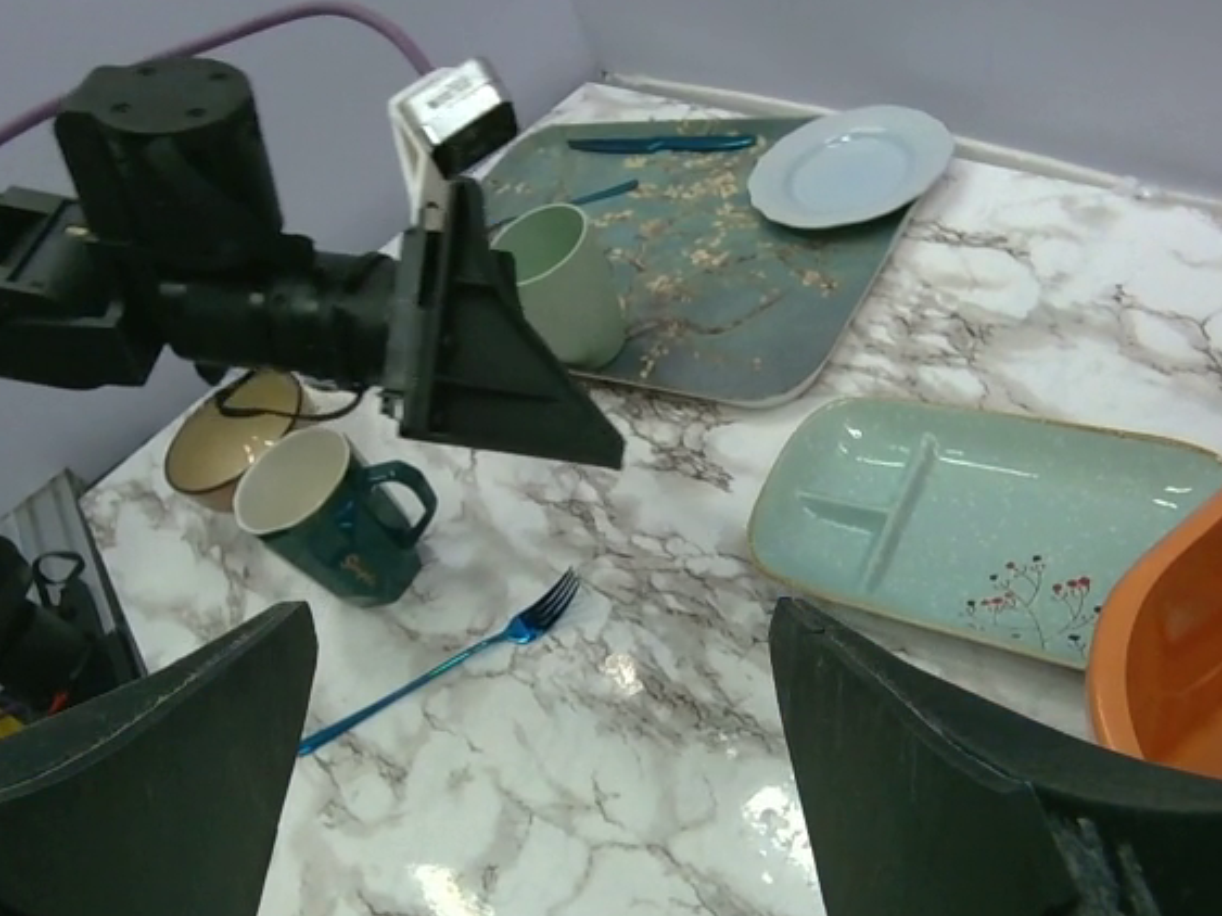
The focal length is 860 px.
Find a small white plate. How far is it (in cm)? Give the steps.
Position in the image: (851, 166)
Opposite edges: (748, 189), (954, 145)
Apparent size = sqrt((954 - 748)^2 + (189 - 145)^2) = 211 px
True size: about 15.0 cm
Depth = focal length * true size / apparent size = 860 * 15.0 / 211 = 61.1 cm
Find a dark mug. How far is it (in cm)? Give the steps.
Position in the image: (311, 500)
Opposite edges: (260, 453), (420, 562)
Apparent size = sqrt((420 - 260)^2 + (562 - 453)^2) = 194 px
True size: about 12.6 cm
Depth = focal length * true size / apparent size = 860 * 12.6 / 194 = 55.9 cm
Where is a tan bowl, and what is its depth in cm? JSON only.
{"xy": [213, 448], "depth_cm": 70.7}
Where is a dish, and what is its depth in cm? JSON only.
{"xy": [971, 524], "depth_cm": 45.4}
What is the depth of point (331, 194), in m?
0.891
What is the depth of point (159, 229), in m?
0.323
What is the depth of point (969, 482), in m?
0.471
